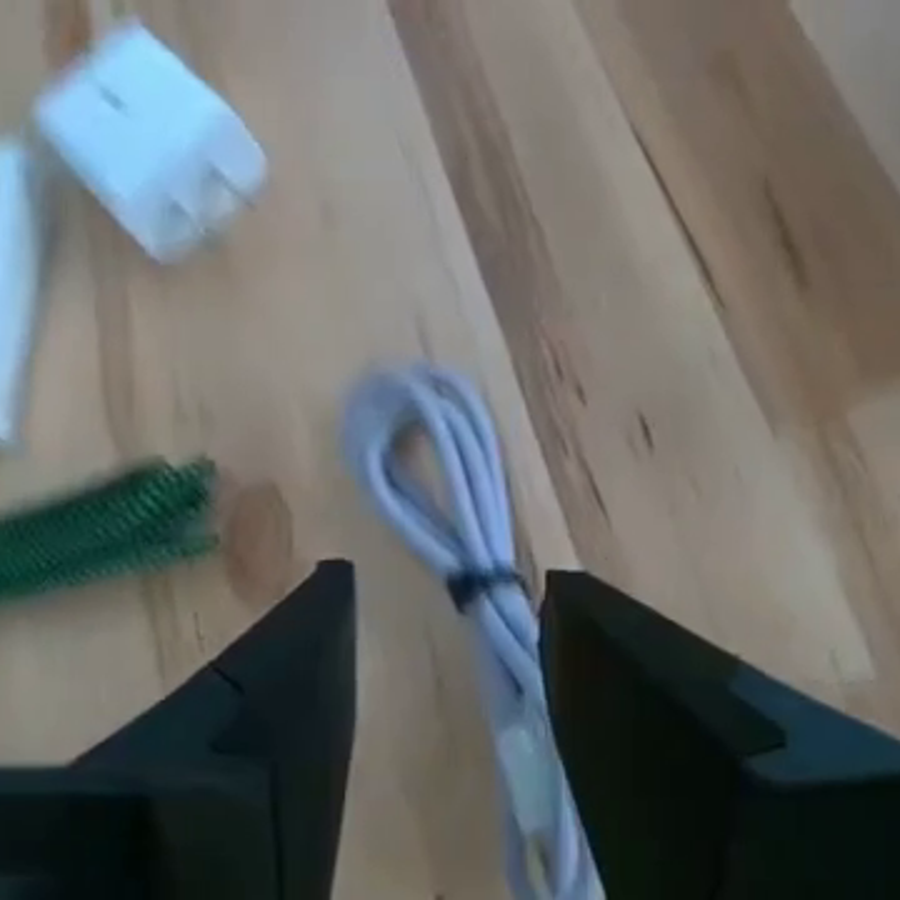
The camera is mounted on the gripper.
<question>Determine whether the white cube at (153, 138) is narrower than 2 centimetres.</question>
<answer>No</answer>
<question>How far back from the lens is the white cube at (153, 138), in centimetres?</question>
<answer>~19.2 centimetres</answer>
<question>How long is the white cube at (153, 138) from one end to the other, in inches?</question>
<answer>~2.1 inches</answer>
